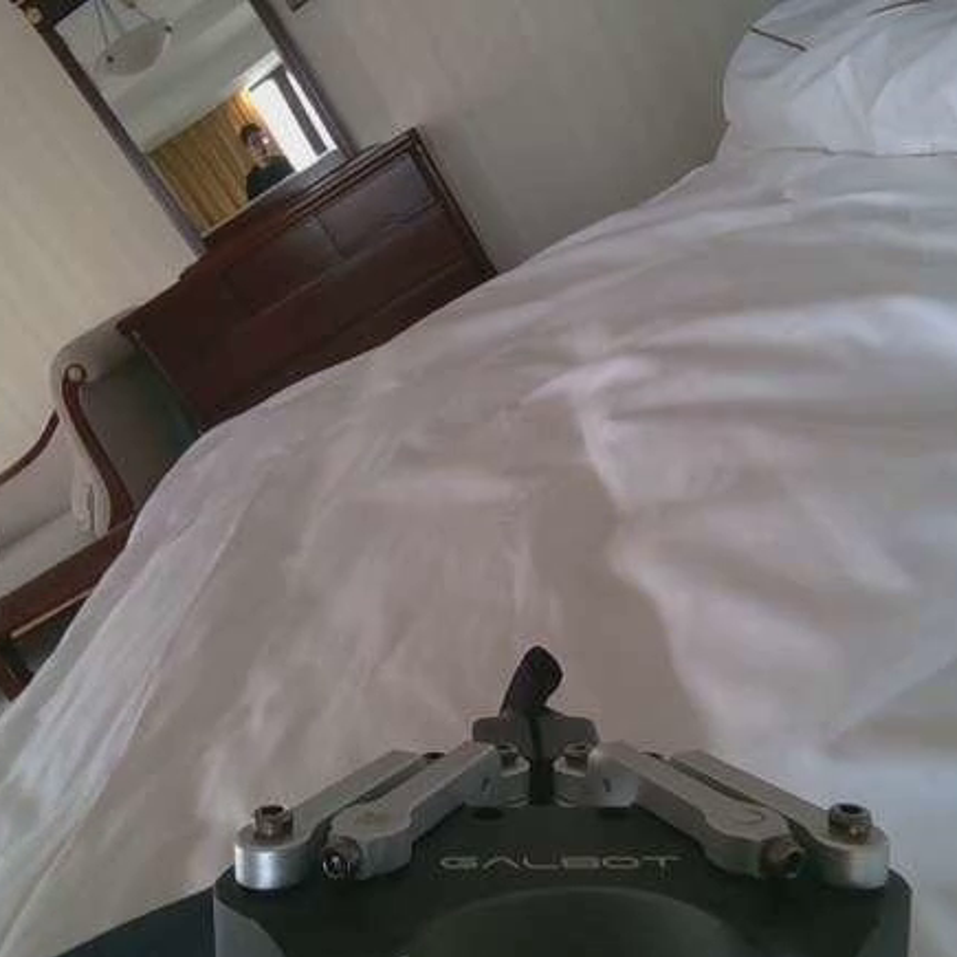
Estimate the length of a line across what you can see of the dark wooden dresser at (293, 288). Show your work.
True span ≈ 112.7 cm
Edge pixels: (154, 361), (454, 205)
Span in pixels = √((454 − 154)² + (361 − 205)²) = 338 px
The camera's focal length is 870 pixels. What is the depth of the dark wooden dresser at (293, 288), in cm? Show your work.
Depth = focal length × true span ÷ span in pixels = 870 × 112.7 ÷ 338 = 290.1 cm
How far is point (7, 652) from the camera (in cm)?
159.3
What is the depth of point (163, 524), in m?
1.164
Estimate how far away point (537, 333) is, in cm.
93.5
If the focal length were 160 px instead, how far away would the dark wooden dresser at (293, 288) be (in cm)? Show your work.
Depth = focal length × true span ÷ span in pixels = 160 × 112.7 ÷ 338 = 53.3 cm
